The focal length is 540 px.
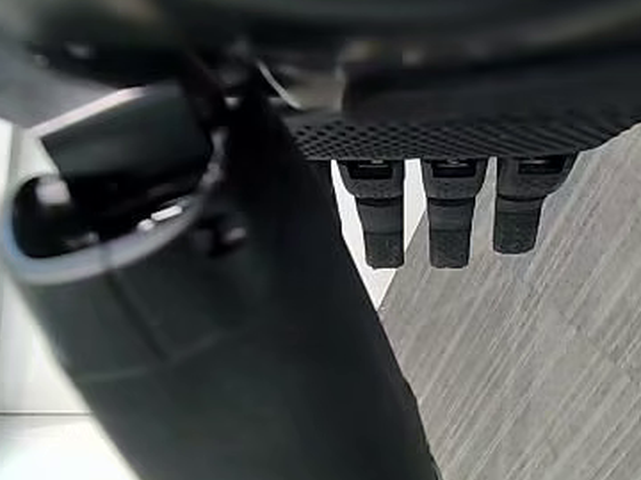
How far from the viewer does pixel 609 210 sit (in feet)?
2.497

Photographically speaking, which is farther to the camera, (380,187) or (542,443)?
(542,443)

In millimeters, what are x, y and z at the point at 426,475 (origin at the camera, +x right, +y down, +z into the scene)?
(13, 30, 65)

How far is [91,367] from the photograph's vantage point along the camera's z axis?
0.160 feet

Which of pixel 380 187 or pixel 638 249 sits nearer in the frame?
pixel 380 187

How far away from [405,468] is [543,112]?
46mm

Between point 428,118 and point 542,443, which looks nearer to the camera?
point 428,118

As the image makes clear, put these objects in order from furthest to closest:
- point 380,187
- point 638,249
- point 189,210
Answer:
point 638,249 > point 380,187 > point 189,210

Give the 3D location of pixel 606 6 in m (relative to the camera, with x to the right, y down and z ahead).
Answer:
(0.026, -0.022, 0.049)

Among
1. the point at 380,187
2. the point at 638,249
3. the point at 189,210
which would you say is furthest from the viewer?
the point at 638,249

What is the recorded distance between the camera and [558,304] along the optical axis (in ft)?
2.676

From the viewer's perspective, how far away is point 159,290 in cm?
4.6

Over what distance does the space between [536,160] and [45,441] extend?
113.6 centimetres

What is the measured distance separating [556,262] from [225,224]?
34.77 inches

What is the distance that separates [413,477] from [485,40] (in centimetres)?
4.9

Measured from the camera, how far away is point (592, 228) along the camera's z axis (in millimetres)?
786

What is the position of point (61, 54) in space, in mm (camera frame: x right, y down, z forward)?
(-23, -17, 57)

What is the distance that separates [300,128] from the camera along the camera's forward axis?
8.0cm

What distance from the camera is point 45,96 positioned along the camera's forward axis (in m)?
0.060

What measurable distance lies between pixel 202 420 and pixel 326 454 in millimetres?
13

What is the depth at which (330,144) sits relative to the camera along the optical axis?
0.294 ft

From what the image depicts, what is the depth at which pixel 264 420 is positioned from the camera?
0.165 ft

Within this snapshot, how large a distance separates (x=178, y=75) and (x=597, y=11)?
0.128ft
